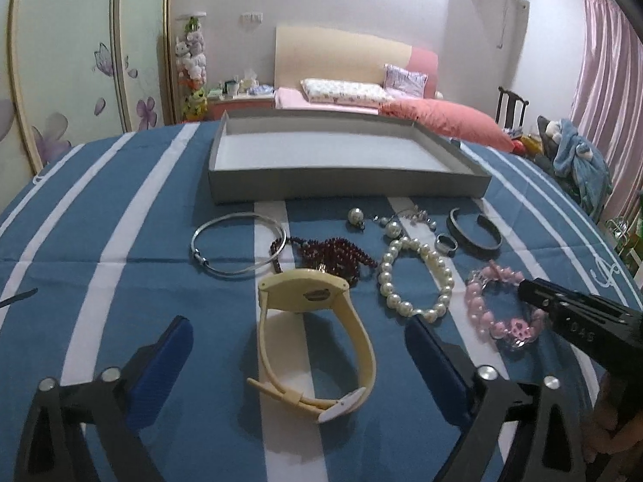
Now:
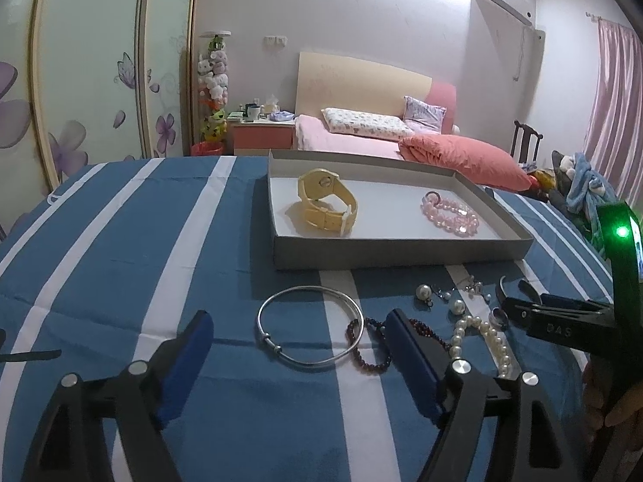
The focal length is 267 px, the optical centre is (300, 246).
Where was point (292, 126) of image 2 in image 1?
[272, 100]
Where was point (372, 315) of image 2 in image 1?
[299, 235]
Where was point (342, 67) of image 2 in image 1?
[319, 39]
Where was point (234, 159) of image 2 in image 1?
[198, 125]
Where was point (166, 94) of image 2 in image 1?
[145, 79]
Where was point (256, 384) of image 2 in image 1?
[183, 291]
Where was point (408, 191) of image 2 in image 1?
[365, 138]
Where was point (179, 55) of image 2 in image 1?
[156, 40]
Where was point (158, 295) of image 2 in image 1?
[117, 233]
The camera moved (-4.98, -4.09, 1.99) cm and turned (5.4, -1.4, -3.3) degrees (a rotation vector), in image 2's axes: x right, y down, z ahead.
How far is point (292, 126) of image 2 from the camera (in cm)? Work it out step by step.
Match in image 1: (272, 100)
Lens distortion: too large to triangulate
Estimated depth: about 180.4 cm
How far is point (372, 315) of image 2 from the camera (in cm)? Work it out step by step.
Match in image 1: (299, 235)
Lens distortion: small
With the camera's turn undone = (299, 235) rotated by (-5.4, 1.4, 3.3) degrees = (305, 260)
Disparity in x = 305 - 372 = -67 px
Pixels from centre = 305 - 300 = 5 px
Depth = (focal length * move right - pixels from centre * move ahead) / disparity = (267 * (-4.98) - 5 * 1.99) / (-67) = (-1329.66 - 9.95) / (-67) = -1339.61 / (-67) = 20.0 cm
